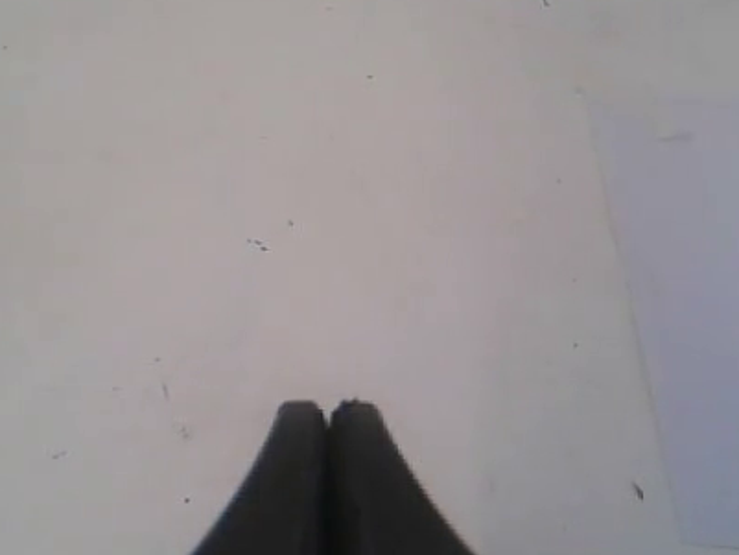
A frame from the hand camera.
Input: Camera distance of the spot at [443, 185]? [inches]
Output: 13.7 inches
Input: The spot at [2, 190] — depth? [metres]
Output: 0.329 metres
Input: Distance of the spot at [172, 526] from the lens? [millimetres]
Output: 245 millimetres
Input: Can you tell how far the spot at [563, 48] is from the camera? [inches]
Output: 16.6 inches
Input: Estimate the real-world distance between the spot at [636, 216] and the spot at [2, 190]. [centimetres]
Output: 23.4 centimetres
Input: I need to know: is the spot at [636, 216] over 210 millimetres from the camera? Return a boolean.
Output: true
